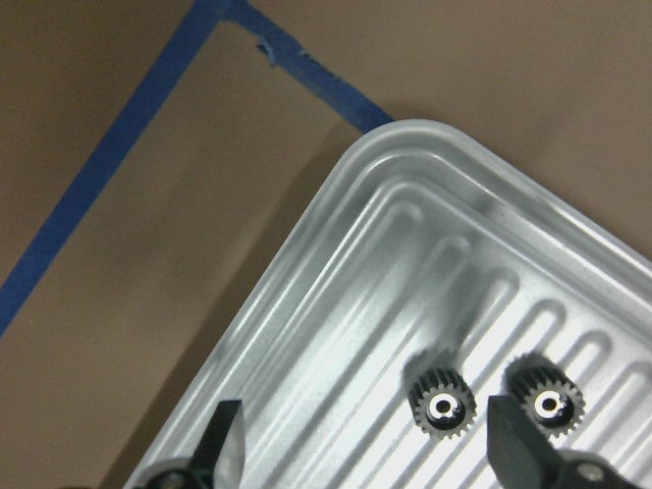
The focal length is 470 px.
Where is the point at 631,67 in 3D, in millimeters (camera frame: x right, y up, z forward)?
(98, 57, 152)

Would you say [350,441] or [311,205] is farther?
[350,441]

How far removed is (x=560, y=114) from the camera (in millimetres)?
155

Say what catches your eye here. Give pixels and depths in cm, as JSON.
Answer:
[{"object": "tray", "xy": [336, 239], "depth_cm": 16.2}, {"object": "bearing gear", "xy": [442, 404], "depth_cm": 16.2}]

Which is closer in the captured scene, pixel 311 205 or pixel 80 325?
pixel 311 205

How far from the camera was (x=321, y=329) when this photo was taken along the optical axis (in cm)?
16.7

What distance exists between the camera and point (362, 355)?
16.7 centimetres

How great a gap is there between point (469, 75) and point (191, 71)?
0.300ft

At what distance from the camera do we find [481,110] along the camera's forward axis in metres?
0.156

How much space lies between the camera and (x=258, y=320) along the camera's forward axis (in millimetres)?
166

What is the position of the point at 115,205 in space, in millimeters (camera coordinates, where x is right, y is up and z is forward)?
(-74, 14, 164)

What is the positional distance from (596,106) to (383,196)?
7.5 cm

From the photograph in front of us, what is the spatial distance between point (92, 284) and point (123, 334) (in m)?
0.021

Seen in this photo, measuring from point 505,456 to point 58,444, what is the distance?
158mm

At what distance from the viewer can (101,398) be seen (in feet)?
0.571

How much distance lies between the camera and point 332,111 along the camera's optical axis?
15.7cm

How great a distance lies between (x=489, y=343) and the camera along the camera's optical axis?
0.541 ft
